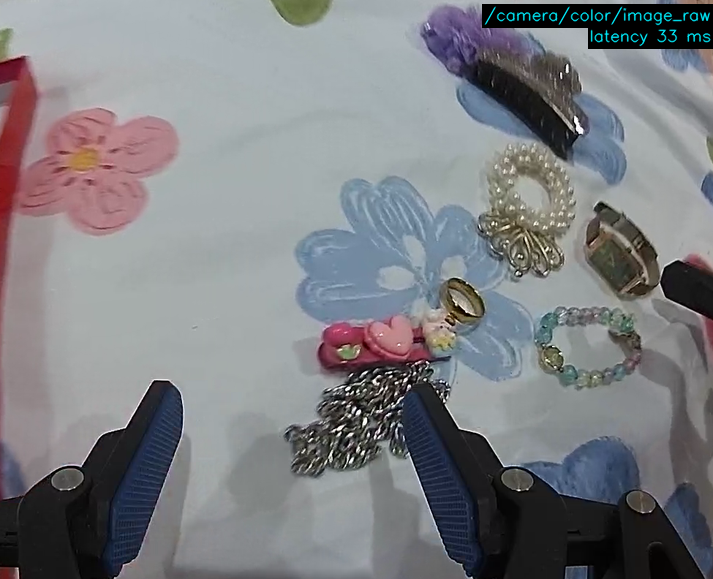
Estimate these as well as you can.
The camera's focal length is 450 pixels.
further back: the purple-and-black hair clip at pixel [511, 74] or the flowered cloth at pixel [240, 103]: The purple-and-black hair clip
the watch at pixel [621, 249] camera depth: 21 cm
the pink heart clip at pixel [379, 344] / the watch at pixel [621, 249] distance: 15 cm
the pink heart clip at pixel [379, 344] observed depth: 17 cm
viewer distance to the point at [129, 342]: 15 cm
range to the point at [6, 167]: 15 cm
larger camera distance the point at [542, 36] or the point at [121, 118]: The point at [542, 36]
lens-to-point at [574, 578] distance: 13 cm
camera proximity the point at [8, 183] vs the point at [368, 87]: The point at [8, 183]
